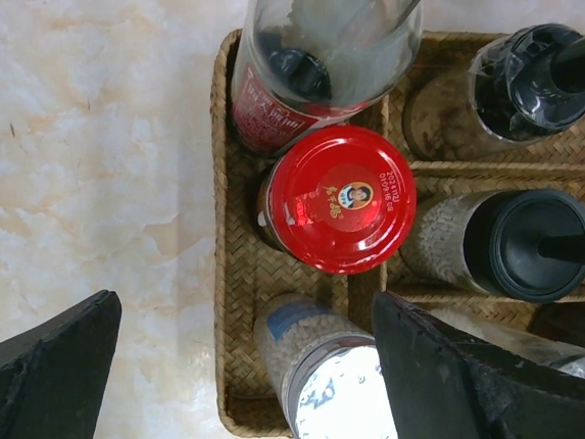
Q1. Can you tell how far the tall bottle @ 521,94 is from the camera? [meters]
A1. Approximately 0.227 metres.

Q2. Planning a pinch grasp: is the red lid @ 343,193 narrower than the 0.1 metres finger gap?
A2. yes

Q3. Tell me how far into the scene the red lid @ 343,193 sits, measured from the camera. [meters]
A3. It's about 0.194 metres away.

